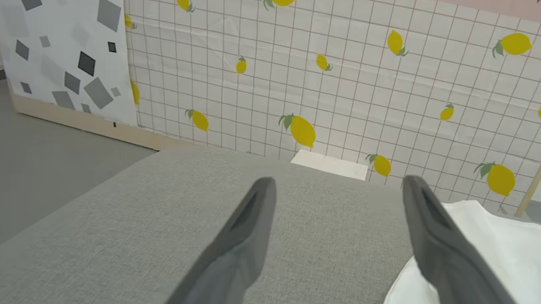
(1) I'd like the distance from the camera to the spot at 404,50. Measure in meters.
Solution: Approximately 0.774 meters.
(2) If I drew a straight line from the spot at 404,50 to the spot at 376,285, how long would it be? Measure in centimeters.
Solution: Close to 67.5 centimeters.
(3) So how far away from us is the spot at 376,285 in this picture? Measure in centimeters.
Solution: Roughly 26.4 centimeters from the viewpoint.
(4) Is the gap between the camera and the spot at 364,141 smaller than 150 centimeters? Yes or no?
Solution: yes
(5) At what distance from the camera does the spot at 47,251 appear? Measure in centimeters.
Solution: Estimated at 30.3 centimeters.
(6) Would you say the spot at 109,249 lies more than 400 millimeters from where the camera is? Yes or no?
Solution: no
